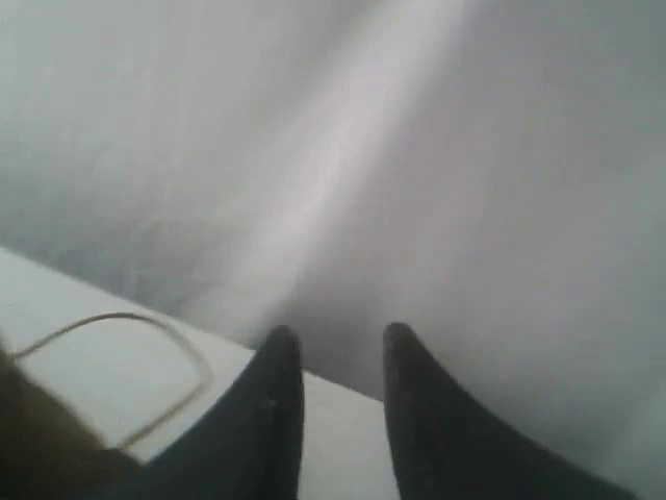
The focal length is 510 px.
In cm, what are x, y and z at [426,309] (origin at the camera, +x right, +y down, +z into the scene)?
(12.1, 10.4, 65.8)

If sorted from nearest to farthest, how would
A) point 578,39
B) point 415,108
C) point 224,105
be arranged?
point 578,39 < point 415,108 < point 224,105

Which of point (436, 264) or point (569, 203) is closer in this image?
point (569, 203)

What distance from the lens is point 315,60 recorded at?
1.841ft

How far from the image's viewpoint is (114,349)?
1.983 feet

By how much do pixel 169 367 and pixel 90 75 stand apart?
14.84 inches

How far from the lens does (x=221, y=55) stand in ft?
1.937

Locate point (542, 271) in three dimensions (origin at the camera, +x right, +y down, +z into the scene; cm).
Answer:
(24.4, 4.9, 59.8)

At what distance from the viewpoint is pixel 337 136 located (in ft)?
1.936

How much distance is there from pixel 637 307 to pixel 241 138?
50.3 cm

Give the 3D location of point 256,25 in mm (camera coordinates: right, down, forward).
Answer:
(-83, -222, 564)

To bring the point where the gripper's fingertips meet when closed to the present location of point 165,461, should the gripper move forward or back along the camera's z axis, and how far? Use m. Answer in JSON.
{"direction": "back", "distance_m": 0.053}

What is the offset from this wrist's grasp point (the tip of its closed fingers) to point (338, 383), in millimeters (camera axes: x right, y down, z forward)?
(8, 180, 589)

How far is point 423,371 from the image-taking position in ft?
0.300

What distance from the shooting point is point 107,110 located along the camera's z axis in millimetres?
668

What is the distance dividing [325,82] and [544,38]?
22.4 centimetres

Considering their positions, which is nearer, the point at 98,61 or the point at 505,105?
the point at 505,105

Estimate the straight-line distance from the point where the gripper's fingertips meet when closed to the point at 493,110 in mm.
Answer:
470

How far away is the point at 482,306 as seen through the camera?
637 mm

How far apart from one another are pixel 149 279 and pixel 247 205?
22.1 centimetres

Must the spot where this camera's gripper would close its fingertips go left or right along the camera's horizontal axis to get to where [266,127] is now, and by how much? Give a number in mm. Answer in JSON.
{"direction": "left", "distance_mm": 79}

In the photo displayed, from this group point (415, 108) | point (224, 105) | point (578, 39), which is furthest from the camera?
point (224, 105)

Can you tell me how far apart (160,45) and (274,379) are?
60.1 centimetres

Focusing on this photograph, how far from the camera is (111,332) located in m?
0.624

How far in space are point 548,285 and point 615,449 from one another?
0.263 meters

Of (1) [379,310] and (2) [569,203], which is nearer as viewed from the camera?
(2) [569,203]

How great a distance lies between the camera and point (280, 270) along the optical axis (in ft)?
2.278
